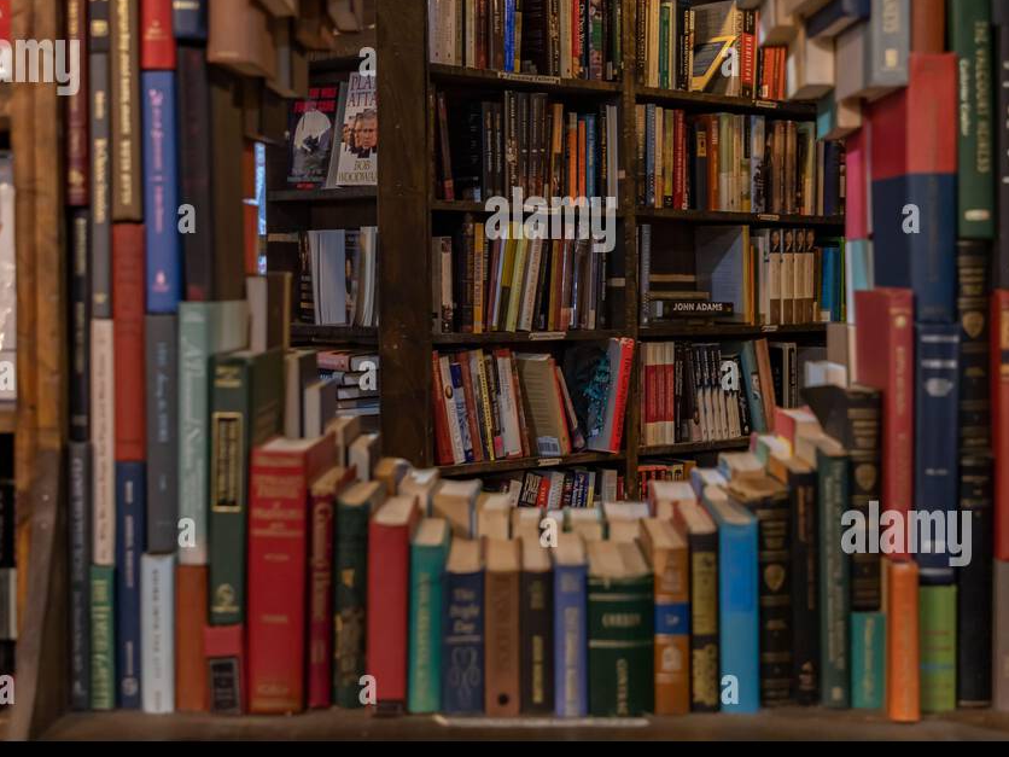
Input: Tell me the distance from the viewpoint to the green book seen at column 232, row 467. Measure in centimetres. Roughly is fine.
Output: It's 109cm away.
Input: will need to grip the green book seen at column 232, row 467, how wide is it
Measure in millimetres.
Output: Just about 34mm.
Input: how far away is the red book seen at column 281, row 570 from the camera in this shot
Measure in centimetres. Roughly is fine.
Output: Maybe 108cm.
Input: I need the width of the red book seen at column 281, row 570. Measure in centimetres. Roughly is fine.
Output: Somewhere near 6cm.
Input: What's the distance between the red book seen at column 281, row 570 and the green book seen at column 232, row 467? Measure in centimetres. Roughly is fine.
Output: Approximately 10cm.
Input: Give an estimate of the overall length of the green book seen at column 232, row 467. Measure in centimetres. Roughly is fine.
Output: Best guess, 25cm.
